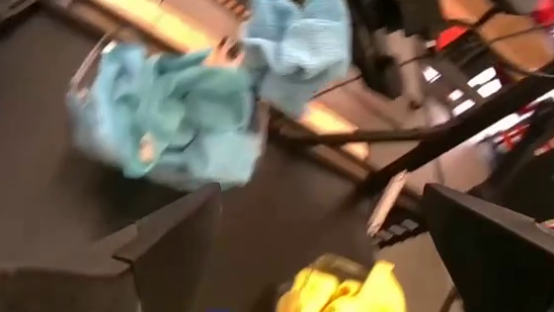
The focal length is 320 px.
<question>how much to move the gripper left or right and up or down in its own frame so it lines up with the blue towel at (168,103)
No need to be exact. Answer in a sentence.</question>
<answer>The in-plane displacement from the gripper axis to the blue towel at (168,103) amounts to 170 millimeters left and 29 millimeters down.</answer>
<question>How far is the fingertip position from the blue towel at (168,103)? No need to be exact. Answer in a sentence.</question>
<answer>From the fingertips, the distance to the blue towel at (168,103) comes to 344 millimeters.</answer>
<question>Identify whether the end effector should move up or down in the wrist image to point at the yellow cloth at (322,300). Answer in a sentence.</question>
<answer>In the camera picture, the vertical way to aim at the yellow cloth is down.</answer>
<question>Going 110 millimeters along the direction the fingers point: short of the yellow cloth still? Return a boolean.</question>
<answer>True</answer>
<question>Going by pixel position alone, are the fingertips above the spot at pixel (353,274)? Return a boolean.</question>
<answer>True.</answer>
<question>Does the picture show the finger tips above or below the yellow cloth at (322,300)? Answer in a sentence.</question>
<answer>In the picture, the finger tips are above the yellow cloth at (322,300).</answer>
